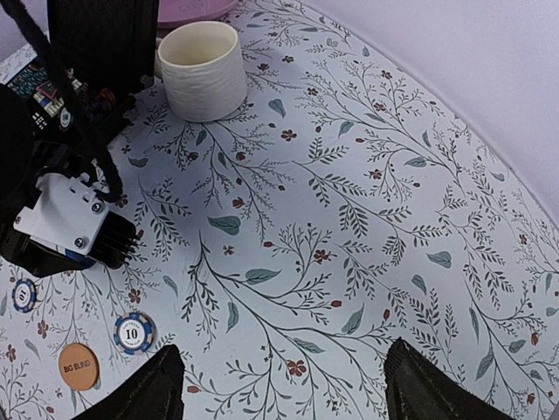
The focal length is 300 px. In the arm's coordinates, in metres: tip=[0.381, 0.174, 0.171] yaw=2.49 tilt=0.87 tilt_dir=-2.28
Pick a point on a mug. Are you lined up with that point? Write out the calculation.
Mug: at (201, 66)
Going straight down, the gripper lands at: (272, 347)
Offset right in the image ≈ -0.071 m
Offset up in the image ≈ 0.246 m
Image right, in the arm's axes = (cos(yaw), sin(yaw)) = (cos(2.49), sin(2.49)) = (-0.795, 0.606)
Image up, in the arm's axes = (-sin(yaw), cos(yaw)) = (-0.606, -0.795)
Move = offset right × image right + offset up × image up = -0.071 × (-0.795, 0.606) + 0.246 × (-0.606, -0.795) = (-0.093, -0.239) m
Target = tip + move = (0.381, 0.174) + (-0.093, -0.239) = (0.288, -0.065) m
Length of the move = √((-0.093)² + (-0.239)²) = 0.256 m
Lined up (within 0.02 m)? 0.256 ≥ 0.02, so no
